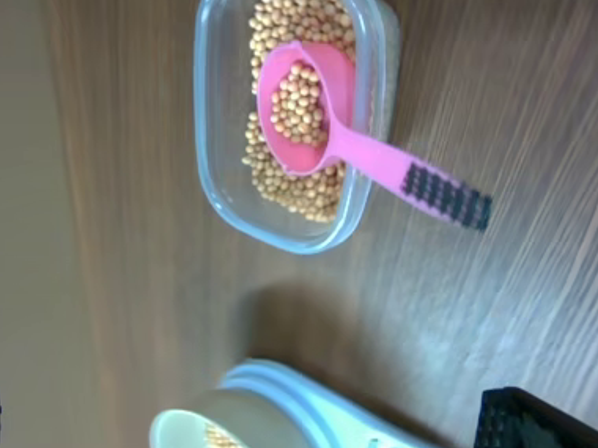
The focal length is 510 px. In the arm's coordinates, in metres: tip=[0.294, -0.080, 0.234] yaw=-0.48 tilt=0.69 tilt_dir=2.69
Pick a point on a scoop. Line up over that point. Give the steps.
Scoop: pixel (438, 194)
Going straight down, the gripper lands at: (546, 136)
Offset right in the picture ≈ -0.021 m
Offset up in the picture ≈ -0.010 m
Picture right, in the arm's axes = (cos(yaw), sin(yaw)) = (cos(-0.48), sin(-0.48)) = (0.887, -0.462)
Picture up, in the arm's axes = (-sin(yaw), cos(yaw)) = (0.462, 0.887)
Move = offset right × picture right + offset up × picture up = -0.021 × (0.887, -0.462) + (-0.010) × (0.462, 0.887) = (-0.023, 0.001) m
New position = tip + move = (0.294, -0.080) + (-0.023, 0.001) = (0.271, -0.079) m
Distance to move = √((-0.023)² + 0.001²) = 0.023 m
Lined up already (within 0.02 m)? 0.023 ≥ 0.02, so no
